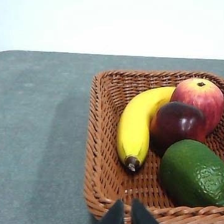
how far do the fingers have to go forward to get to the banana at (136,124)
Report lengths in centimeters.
approximately 20.2 cm

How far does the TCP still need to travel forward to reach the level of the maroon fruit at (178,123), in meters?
approximately 0.187 m

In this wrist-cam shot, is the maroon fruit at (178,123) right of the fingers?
yep

